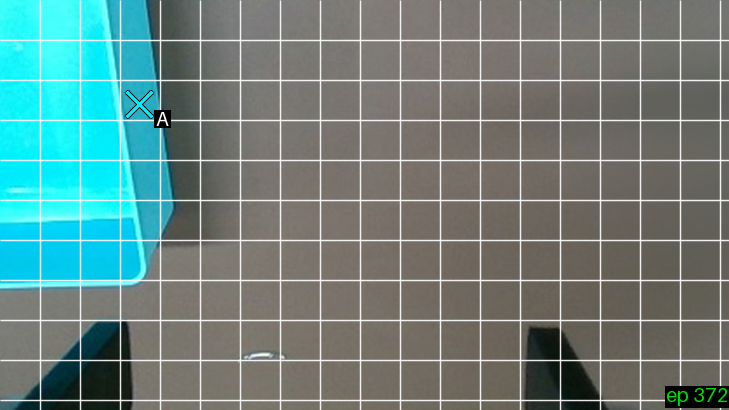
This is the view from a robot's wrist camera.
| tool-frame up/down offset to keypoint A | Up by 4 cm |
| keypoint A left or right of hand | Left |
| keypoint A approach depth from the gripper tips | 35 cm |
